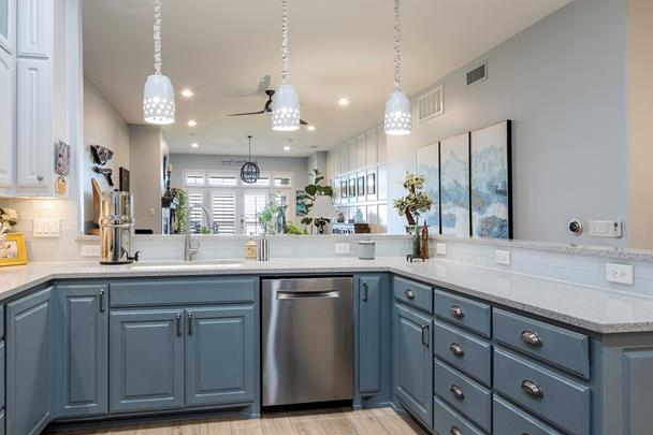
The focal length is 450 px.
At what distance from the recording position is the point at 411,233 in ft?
11.3

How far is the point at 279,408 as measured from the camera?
9.22 feet

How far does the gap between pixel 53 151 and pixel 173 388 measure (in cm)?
155

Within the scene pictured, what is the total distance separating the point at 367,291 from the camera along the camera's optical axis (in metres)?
2.82

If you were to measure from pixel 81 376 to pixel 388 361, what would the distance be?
179 cm

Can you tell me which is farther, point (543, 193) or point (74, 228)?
point (543, 193)

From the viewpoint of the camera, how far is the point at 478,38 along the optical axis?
13.7 feet

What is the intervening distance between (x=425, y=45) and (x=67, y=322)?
370 cm

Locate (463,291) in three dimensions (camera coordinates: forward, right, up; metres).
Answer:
(2.05, 0.59, -0.33)

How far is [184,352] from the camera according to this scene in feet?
8.23

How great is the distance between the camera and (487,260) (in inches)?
114

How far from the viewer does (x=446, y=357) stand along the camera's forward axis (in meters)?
2.21

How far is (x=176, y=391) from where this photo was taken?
2498mm

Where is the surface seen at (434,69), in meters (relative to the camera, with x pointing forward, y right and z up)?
(5.00, 1.13, 1.58)

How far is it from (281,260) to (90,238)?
1.26 meters

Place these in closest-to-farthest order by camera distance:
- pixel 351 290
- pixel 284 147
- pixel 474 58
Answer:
1. pixel 351 290
2. pixel 474 58
3. pixel 284 147

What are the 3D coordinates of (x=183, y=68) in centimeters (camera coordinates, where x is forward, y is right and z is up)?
(476, -154, 158)

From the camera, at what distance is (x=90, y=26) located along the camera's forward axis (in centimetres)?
363

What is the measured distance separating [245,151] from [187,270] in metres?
8.23

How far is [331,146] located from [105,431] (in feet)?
26.2

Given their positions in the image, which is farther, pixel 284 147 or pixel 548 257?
pixel 284 147

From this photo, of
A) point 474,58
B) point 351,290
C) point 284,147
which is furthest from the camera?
point 284,147

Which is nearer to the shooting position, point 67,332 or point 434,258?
point 67,332
